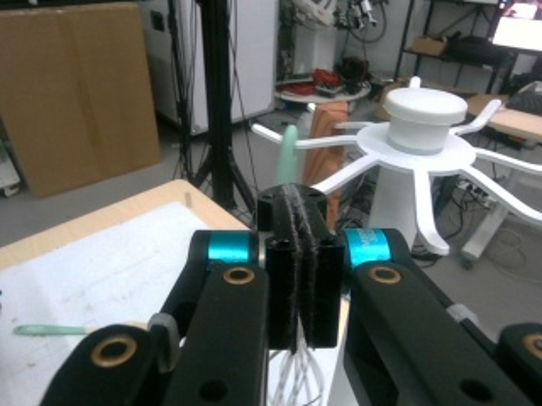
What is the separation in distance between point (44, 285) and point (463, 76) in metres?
3.058

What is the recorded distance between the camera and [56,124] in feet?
5.816

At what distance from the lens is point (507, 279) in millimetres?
1535

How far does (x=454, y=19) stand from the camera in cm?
287.9

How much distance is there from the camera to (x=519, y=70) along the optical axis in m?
2.585

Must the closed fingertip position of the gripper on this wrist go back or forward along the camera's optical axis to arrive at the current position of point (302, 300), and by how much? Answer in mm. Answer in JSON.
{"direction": "back", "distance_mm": 27}

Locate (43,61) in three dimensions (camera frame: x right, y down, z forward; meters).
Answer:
(-1.039, -0.646, 1.613)

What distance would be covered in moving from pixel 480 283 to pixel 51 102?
6.798ft

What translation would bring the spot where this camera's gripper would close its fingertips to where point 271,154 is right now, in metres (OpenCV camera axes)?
(0.000, -0.318, 2.274)

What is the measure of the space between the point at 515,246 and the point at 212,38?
1.579 meters

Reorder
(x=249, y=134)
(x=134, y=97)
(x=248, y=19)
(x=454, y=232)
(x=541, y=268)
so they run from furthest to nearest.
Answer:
1. (x=249, y=134)
2. (x=248, y=19)
3. (x=134, y=97)
4. (x=454, y=232)
5. (x=541, y=268)

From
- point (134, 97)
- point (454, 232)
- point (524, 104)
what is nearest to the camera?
point (524, 104)

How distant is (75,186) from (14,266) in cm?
148.9

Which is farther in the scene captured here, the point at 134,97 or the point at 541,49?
the point at 134,97

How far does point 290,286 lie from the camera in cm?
8.3

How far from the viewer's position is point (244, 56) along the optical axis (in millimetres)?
2409

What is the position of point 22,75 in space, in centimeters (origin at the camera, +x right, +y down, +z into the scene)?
(-111.9, -57.7, 158.9)

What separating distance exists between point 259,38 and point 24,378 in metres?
2.386

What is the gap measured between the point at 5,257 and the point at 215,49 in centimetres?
102.7

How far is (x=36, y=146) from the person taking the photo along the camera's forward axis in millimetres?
1760

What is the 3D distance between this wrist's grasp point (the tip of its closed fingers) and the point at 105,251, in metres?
0.648

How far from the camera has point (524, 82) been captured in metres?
2.549

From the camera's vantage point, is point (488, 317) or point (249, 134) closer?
point (488, 317)

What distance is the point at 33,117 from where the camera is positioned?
5.554 ft

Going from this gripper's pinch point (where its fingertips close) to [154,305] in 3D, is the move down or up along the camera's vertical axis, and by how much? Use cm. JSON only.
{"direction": "down", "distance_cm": 15.7}

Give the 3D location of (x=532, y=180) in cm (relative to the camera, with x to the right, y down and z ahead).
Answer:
(148.5, -13.0, 216.1)

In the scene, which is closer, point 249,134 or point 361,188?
point 361,188
